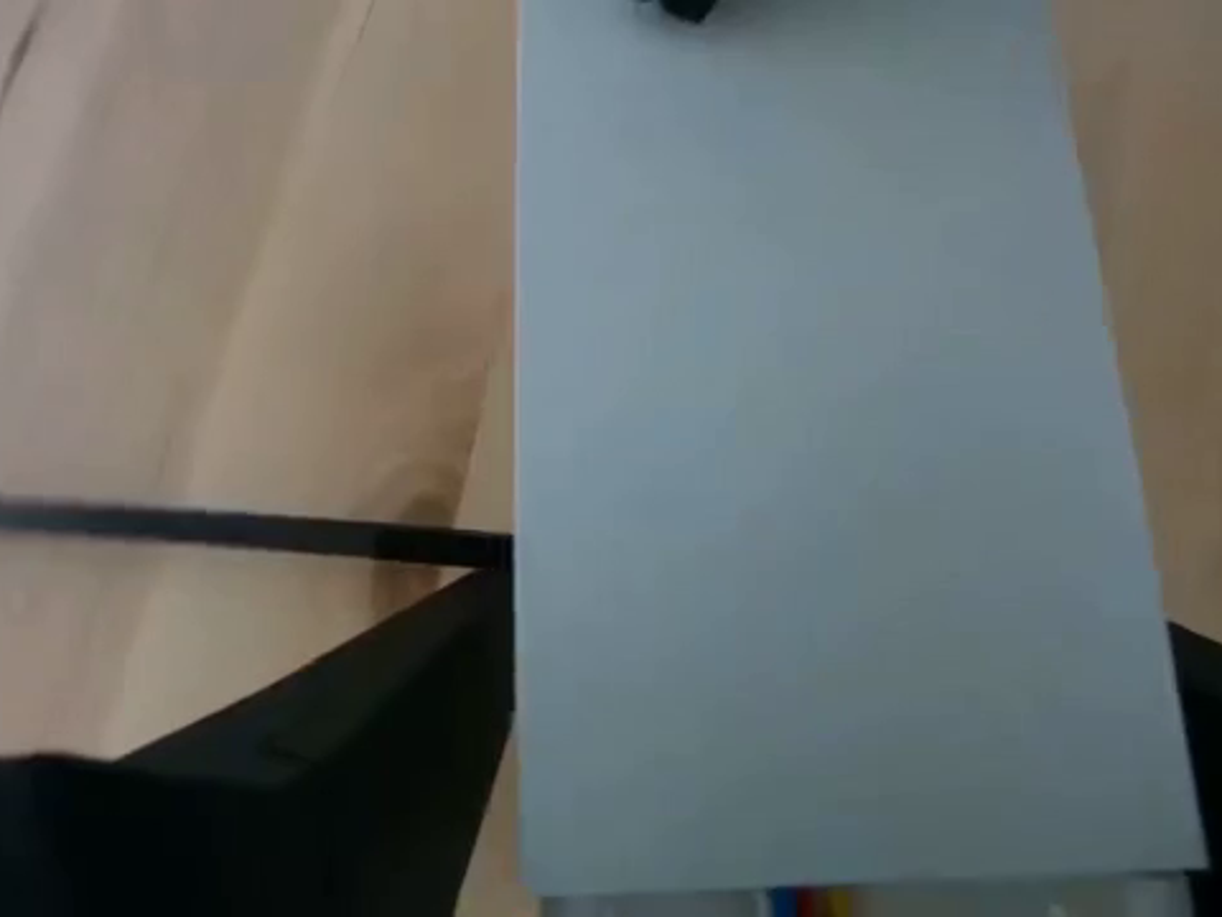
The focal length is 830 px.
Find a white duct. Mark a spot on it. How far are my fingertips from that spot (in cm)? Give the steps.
Where the fingertips would meet: pixel (778, 612), depth ≈ 11.0 cm
White duct: pixel (823, 459), depth ≈ 7.3 cm
Forward = object depth - fingertip depth = 7.3 - 11.0 = -3.7 cm
Right of the fingertips ≈ 0.1 cm
Down from the fingertips ≈ -2.0 cm
Total distance = sqrt(forward^2 + right^2 + down^2) = sqrt((-3.7)^2 + 0.1^2 + (-2.0)^2) = 4.2 cm
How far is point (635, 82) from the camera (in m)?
0.082
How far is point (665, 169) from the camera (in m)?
0.080
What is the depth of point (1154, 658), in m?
0.068
